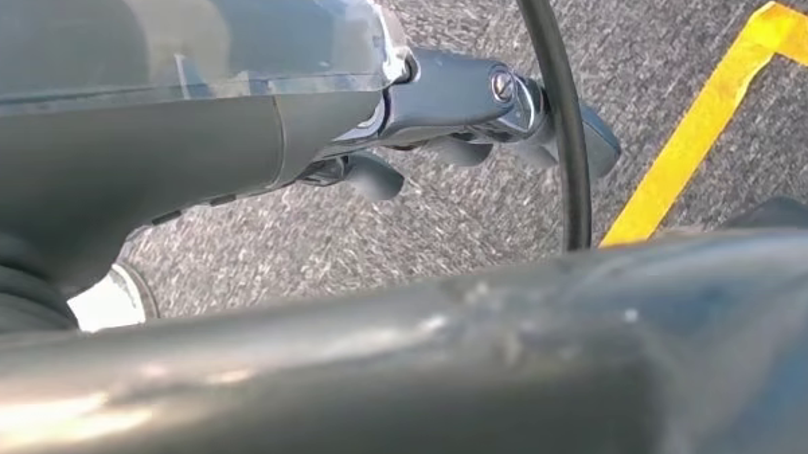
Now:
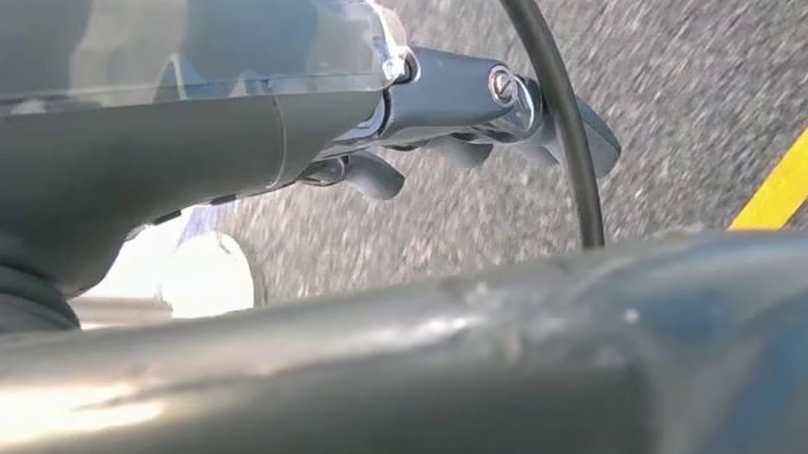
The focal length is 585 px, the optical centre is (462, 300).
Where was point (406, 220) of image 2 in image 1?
[304, 236]
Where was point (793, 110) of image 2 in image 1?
[659, 121]
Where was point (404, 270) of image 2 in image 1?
[304, 286]
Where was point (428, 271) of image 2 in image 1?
[327, 287]
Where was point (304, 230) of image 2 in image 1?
[198, 250]
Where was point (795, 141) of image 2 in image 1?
[662, 149]
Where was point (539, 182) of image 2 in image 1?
[433, 193]
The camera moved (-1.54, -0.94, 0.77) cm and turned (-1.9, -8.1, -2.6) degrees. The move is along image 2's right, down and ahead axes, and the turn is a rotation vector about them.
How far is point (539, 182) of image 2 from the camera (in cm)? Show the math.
In image 1: (433, 193)
Lens distortion: small
With the camera's turn undone = (433, 193) rotated by (1.9, 8.1, 2.6) degrees = (521, 173)
Disparity in x = 521 - 539 = -18 px
Pixels from centre = 521 - 462 = 59 px
Depth = (focal length · move right - pixels from centre · move ahead) / disparity = (585 · (-1.54) - 59 · 0.77) / (-18) = (-900.9 - 45.43) / (-18) = -946.33 / (-18) = 52.6 cm
